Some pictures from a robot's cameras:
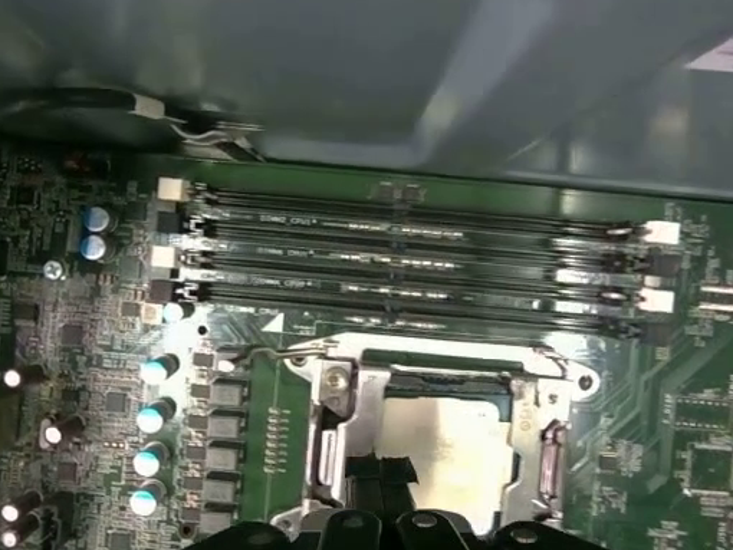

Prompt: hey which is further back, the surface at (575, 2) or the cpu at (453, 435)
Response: cpu at (453, 435)

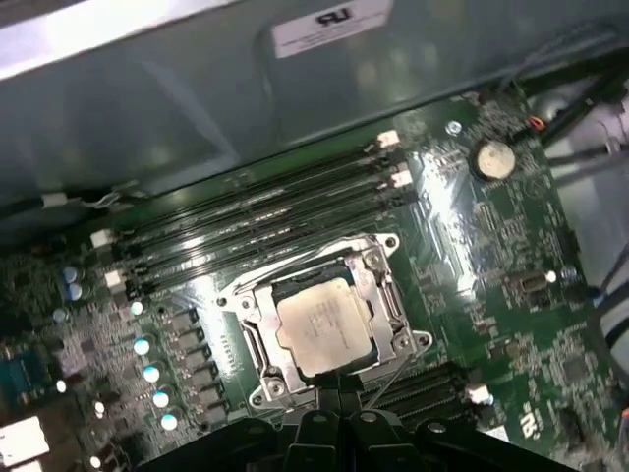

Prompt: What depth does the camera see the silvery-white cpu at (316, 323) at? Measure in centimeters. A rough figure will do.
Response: 20

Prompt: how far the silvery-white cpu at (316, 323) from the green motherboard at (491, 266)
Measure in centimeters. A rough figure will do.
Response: 10

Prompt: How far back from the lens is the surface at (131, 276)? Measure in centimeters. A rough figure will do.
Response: 19

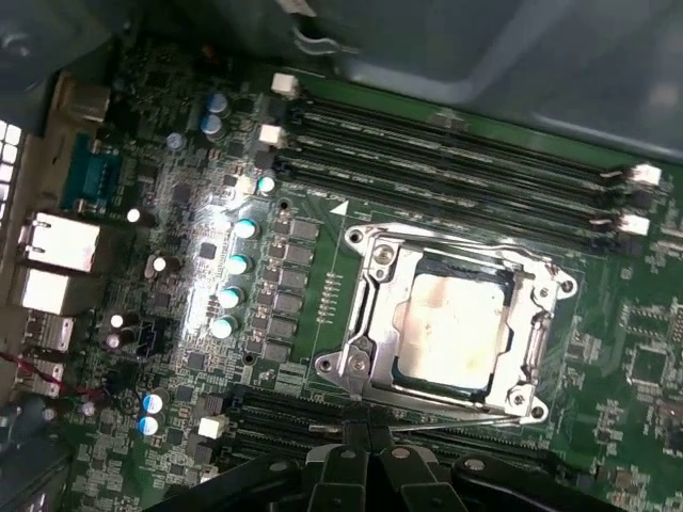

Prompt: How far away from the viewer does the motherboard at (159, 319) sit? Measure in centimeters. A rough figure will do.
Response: 18

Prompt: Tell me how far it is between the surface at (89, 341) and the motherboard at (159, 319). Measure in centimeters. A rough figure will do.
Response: 3

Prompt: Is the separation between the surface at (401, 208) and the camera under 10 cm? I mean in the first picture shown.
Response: no

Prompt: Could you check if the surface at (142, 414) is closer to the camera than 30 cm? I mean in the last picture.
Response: yes

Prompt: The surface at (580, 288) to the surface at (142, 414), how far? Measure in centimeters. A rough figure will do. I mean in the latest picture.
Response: 20

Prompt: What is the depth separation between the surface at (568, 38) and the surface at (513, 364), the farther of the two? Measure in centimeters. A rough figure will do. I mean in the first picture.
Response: 11

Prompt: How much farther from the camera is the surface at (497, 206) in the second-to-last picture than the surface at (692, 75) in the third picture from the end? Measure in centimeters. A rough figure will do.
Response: 12

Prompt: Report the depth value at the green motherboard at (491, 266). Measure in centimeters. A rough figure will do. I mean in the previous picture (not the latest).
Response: 21

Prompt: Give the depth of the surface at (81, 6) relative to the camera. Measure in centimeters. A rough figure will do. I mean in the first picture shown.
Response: 9

